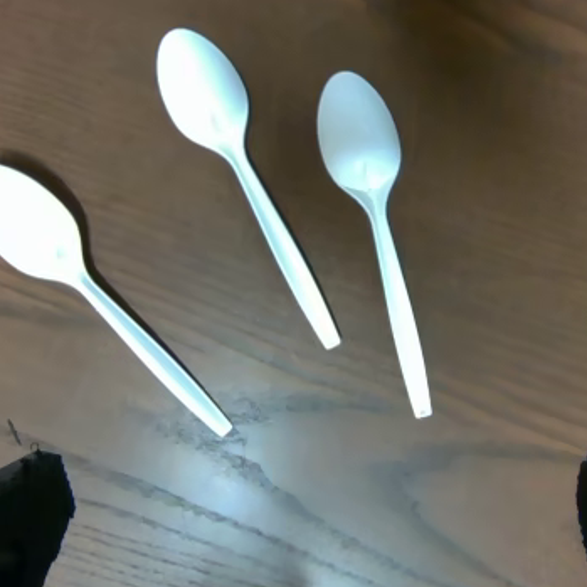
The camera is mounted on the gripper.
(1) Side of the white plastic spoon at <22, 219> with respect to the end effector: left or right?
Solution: Left
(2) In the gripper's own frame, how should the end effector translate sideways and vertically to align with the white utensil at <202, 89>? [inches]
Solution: 2.1 in to the left / 1.7 in up
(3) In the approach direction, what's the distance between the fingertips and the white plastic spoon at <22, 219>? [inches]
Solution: 6.8 in
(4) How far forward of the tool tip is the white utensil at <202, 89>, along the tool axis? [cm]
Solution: 20.0 cm
